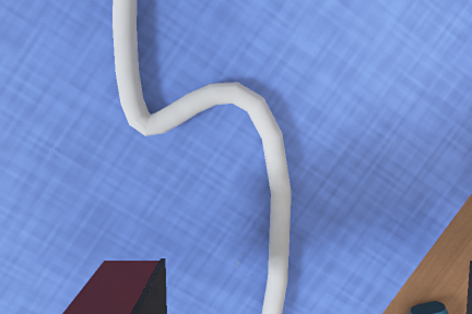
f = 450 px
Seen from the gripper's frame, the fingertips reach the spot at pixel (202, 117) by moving three centimetres left, four centimetres up and three centimetres forward.
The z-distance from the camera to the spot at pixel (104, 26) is twelve centimetres.
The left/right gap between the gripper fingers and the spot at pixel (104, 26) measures five centimetres left.
